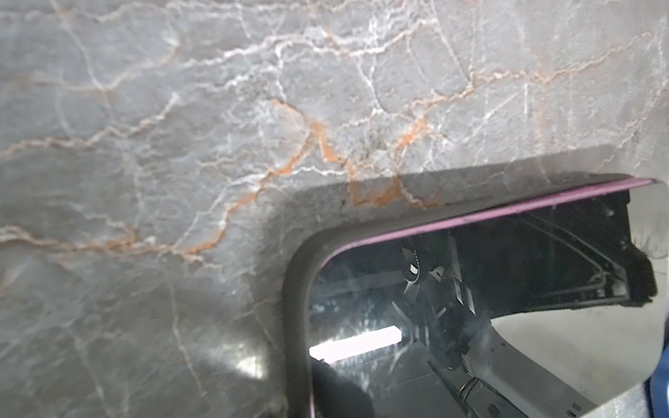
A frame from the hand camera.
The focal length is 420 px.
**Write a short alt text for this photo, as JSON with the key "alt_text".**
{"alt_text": "A glossy, reflective object with rounded corners and a pinkish-purple edge against a grey marble-patterned surface with white and orange veins"}

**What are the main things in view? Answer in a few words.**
Veined grey surface, glossy phone-like object

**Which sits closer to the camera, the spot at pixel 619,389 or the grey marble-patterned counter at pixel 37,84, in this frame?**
The grey marble-patterned counter at pixel 37,84.

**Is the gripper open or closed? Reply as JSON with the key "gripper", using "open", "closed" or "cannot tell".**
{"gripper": "cannot tell"}

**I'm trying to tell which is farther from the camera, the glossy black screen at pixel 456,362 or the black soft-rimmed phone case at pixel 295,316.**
The glossy black screen.

